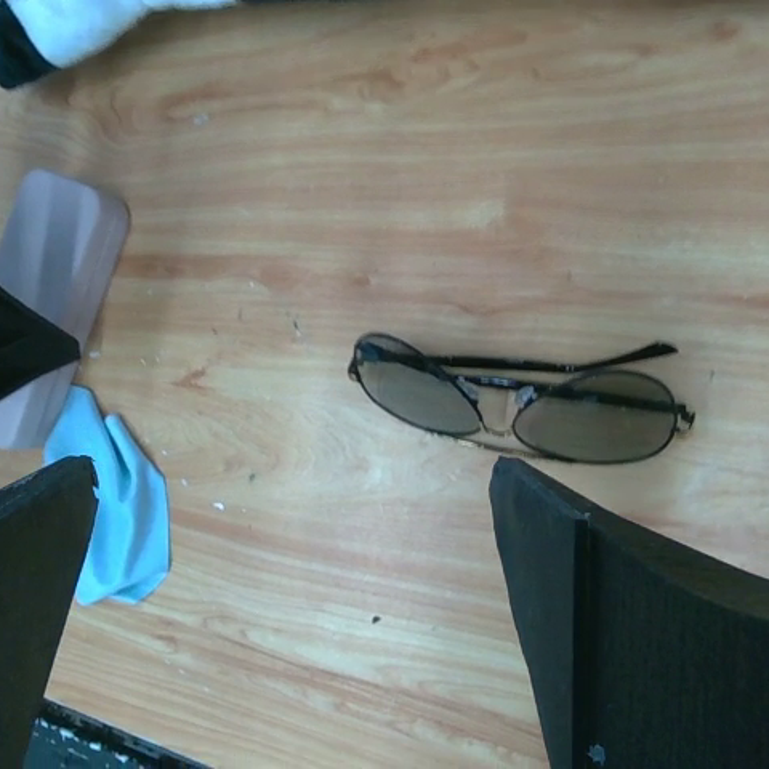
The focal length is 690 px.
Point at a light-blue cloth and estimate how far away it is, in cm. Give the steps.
Position in the image: (127, 559)
Opposite edges: (86, 390), (134, 601)
Size in pixels = √((134 − 86)² + (601 − 390)²) = 216 px
Actual size ≈ 12.6 cm
Distance = focal length × actual size / size in pixels = 690 × 12.6 / 216 = 40.2 cm
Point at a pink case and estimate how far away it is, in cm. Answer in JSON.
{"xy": [52, 268], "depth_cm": 40.4}
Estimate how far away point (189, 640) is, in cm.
37.3
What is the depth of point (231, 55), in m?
0.39
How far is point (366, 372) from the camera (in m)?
0.33
